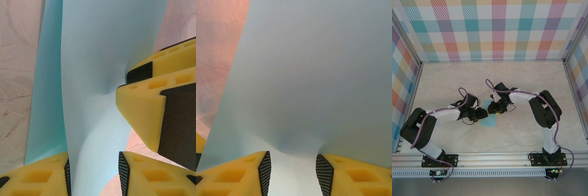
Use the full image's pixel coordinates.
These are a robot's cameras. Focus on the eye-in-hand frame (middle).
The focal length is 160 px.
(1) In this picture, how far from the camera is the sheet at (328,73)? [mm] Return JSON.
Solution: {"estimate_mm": 72}
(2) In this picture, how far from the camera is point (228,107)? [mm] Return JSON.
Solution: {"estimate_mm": 127}
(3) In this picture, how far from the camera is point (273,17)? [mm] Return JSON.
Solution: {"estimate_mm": 79}
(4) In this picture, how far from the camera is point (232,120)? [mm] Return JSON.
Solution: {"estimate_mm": 130}
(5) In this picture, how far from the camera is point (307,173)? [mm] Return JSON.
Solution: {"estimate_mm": 100}
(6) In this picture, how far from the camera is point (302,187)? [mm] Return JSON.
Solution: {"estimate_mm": 106}
